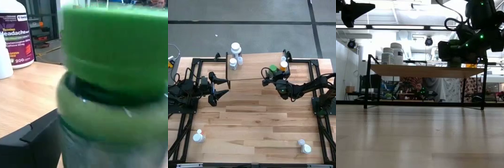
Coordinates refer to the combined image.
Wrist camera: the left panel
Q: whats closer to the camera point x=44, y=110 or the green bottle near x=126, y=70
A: green bottle near x=126, y=70
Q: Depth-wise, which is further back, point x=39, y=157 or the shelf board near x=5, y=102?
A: shelf board near x=5, y=102
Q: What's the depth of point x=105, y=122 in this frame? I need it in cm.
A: 5.3
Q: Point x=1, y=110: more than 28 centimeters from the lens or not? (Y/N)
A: N
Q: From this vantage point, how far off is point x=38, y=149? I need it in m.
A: 0.066
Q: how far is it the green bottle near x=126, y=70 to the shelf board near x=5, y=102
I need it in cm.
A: 16.4
